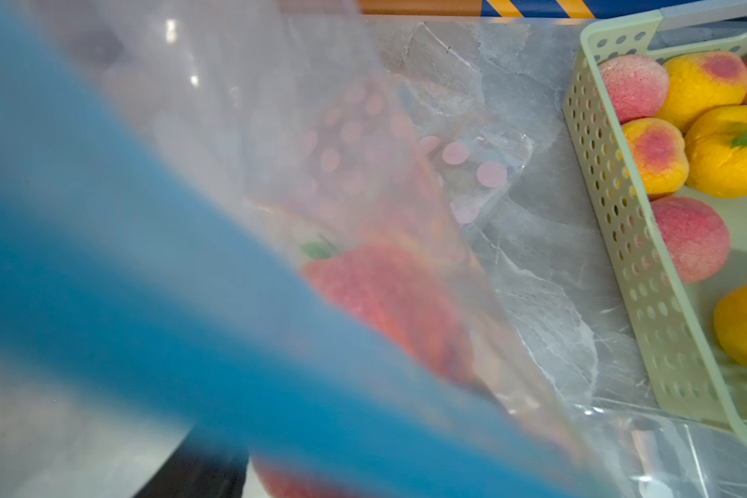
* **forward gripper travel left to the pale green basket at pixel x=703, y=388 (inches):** 3
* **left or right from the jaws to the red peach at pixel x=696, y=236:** right
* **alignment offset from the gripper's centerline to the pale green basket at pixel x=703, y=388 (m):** 0.20 right, 0.08 down
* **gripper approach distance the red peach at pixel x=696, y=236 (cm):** 13
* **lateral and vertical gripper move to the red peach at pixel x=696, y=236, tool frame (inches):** 9 right, 1 down
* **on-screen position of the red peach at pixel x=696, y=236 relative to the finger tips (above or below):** above
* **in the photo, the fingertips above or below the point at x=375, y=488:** above
